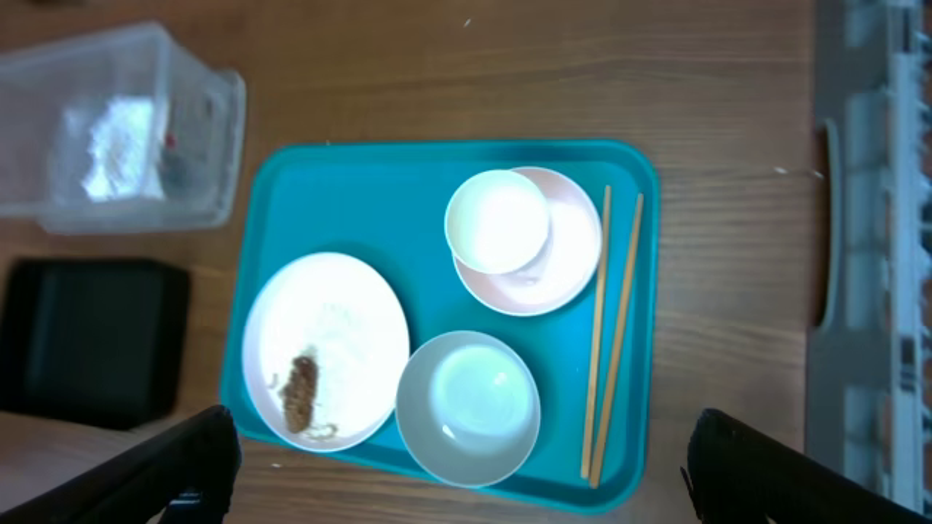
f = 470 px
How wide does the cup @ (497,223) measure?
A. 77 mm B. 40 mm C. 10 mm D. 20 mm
A
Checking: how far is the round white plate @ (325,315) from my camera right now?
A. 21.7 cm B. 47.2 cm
B
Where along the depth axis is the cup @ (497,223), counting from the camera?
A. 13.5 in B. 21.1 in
A
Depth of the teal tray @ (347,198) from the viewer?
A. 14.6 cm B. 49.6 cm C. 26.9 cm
B
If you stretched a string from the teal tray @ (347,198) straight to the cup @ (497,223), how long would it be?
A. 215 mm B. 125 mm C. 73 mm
A
